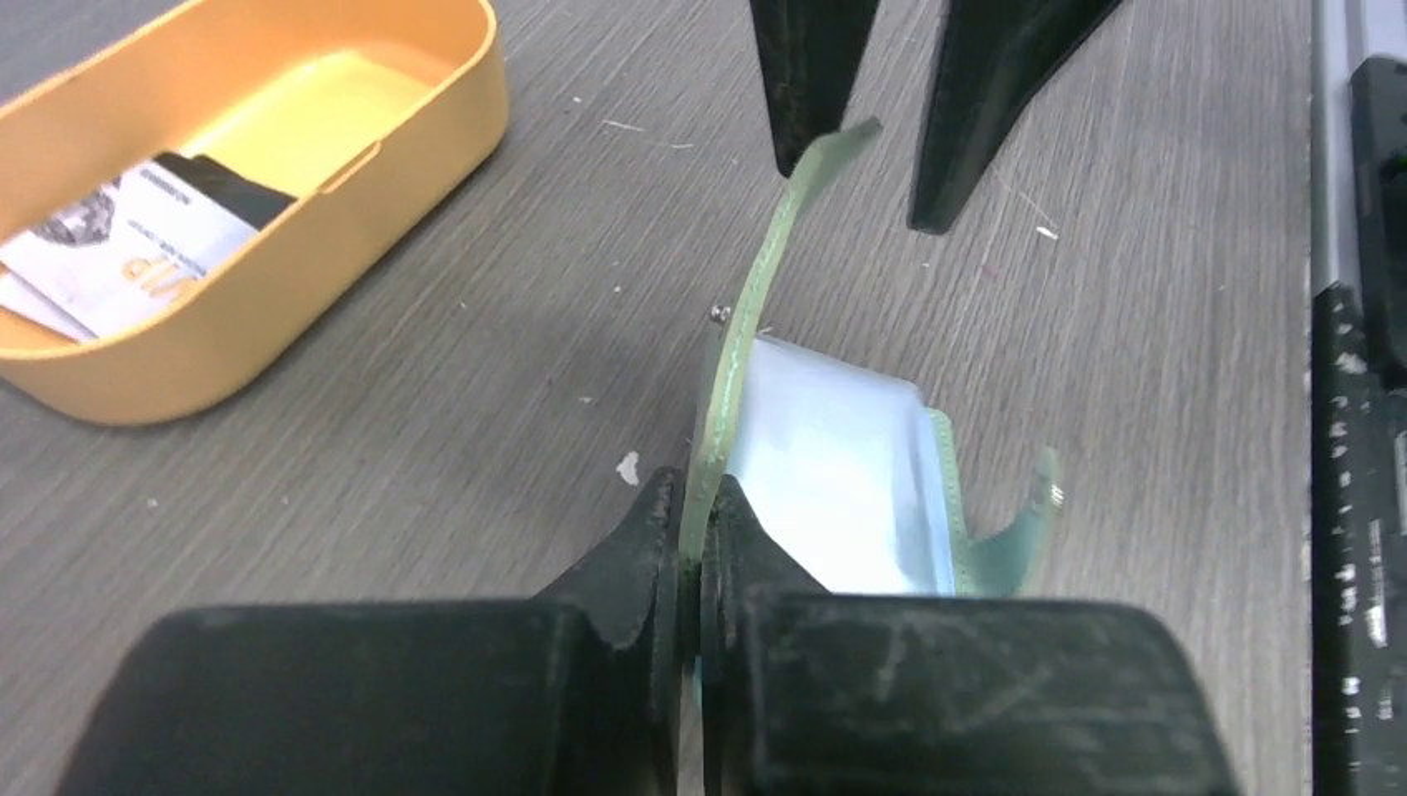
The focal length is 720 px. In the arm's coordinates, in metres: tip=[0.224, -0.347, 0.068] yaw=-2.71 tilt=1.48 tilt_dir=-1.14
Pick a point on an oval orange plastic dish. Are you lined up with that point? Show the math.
Oval orange plastic dish: at (282, 314)
Where the gripper would land if it went straight down: (682, 580)
Offset right in the image ≈ -0.119 m
Offset up in the image ≈ 0.069 m
Image right, in the arm's axes = (cos(yaw), sin(yaw)) = (cos(-2.71), sin(-2.71)) = (-0.908, -0.418)
Image up, in the arm's axes = (-sin(yaw), cos(yaw)) = (0.418, -0.908)
Move = offset right · image right + offset up · image up = -0.119 · (-0.908, -0.418) + 0.069 · (0.418, -0.908) = (0.137, -0.013) m
Target = tip + move = (0.224, -0.347) + (0.137, -0.013) = (0.361, -0.360) m
Length of the move = √(0.137² + (-0.013)²) = 0.138 m
Lined up (within 0.02 m)? 0.138 ≥ 0.02, so no
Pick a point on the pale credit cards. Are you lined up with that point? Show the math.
Pale credit cards: at (133, 249)
Where the gripper would land if it went straight down: (682, 580)
Offset right in the image ≈ -0.176 m
Offset up in the image ≈ 0.096 m
Image right, in the arm's axes = (cos(yaw), sin(yaw)) = (cos(-2.71), sin(-2.71)) = (-0.908, -0.418)
Image up, in the arm's axes = (-sin(yaw), cos(yaw)) = (0.418, -0.908)
Move = offset right · image right + offset up · image up = -0.176 · (-0.908, -0.418) + 0.096 · (0.418, -0.908) = (0.200, -0.014) m
Target = tip + move = (0.224, -0.347) + (0.200, -0.014) = (0.424, -0.361) m
Length of the move = √(0.200² + (-0.014)²) = 0.200 m
Lined up (within 0.02 m)? 0.200 ≥ 0.02, so no
